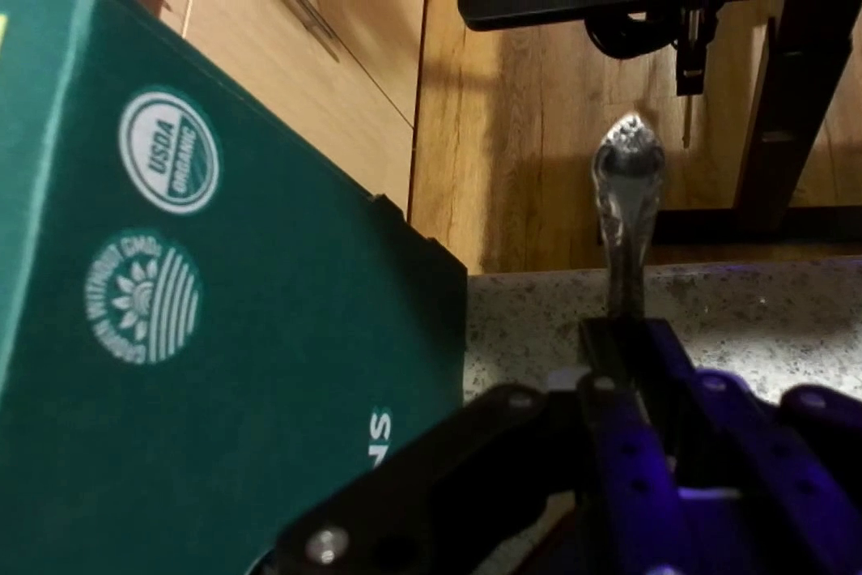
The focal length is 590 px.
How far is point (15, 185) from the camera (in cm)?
13.7
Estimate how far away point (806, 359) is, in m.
0.349
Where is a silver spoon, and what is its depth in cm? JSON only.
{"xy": [628, 190], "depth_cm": 16.8}
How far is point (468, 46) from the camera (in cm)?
146.5
